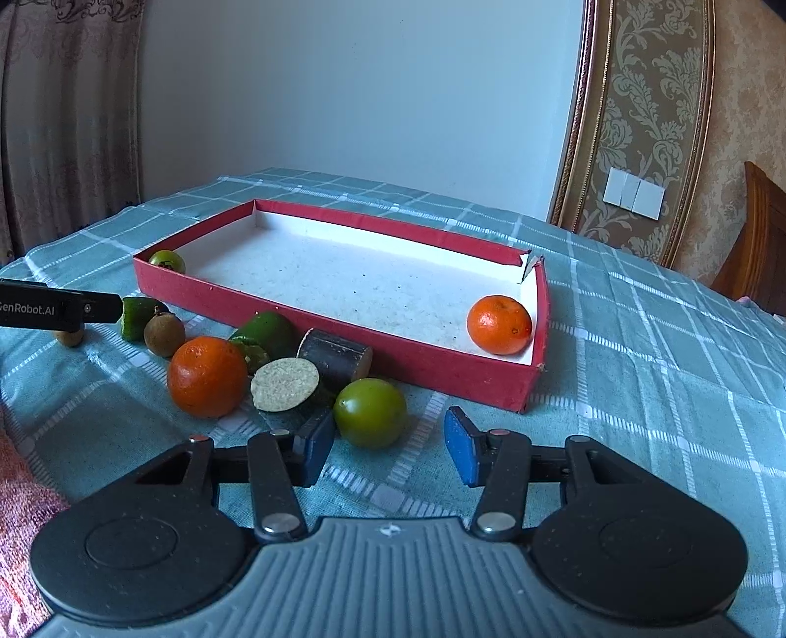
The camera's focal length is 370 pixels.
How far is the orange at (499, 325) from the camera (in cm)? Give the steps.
Physical size: about 4.5 cm
Edges: (466, 325), (532, 325)
Size in pixels = 532 - 466 = 66 px
Distance = focal length * physical size / size in pixels = 370 * 4.5 / 66 = 25.2 cm
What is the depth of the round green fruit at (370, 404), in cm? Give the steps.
Physical size: about 3.2 cm
Edges: (370, 378), (370, 448)
Size in pixels = 448 - 378 = 70 px
Distance = focal length * physical size / size in pixels = 370 * 3.2 / 70 = 16.9 cm
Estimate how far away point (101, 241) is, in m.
0.357
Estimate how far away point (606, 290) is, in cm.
38.4
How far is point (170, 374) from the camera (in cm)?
16.2
